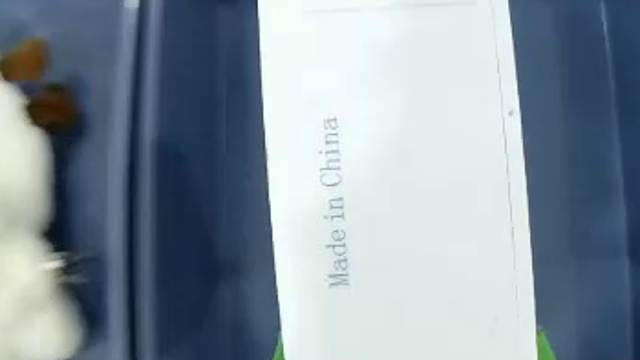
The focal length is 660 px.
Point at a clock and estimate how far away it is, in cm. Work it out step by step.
Location: (403, 275)
Edge pixels: (272, 211), (525, 192)
Size in the image = √((525 - 272)² + (211 - 192)²) = 254 px
True size ≈ 4.7 cm
Depth = focal length · true size / size in the image = 660 · 4.7 / 254 = 12.2 cm
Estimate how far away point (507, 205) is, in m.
0.12
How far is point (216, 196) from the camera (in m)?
0.28
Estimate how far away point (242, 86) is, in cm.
28.9
